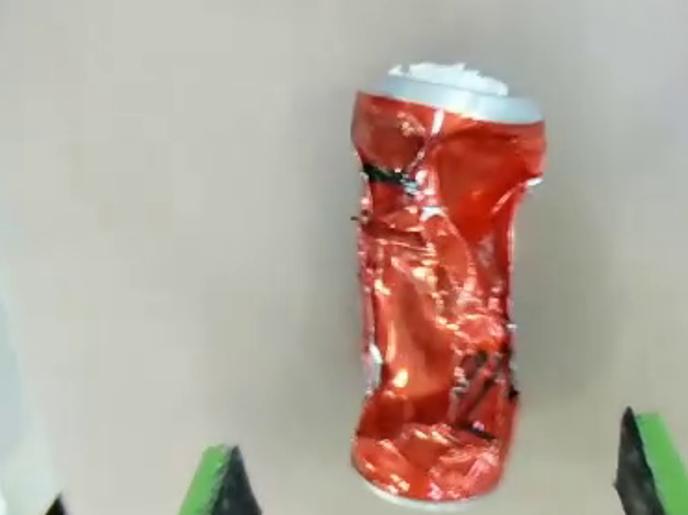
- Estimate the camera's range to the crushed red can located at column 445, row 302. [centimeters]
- Somewhere near 18 cm.
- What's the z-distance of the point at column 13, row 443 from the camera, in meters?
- Around 1.52 m.
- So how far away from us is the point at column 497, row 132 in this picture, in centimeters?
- It's about 17 cm away.
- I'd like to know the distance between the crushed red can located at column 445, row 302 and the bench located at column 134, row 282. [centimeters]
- roughly 13 cm
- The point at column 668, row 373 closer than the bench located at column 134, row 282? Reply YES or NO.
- YES
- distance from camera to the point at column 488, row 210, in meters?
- Roughly 0.18 m from the viewpoint.
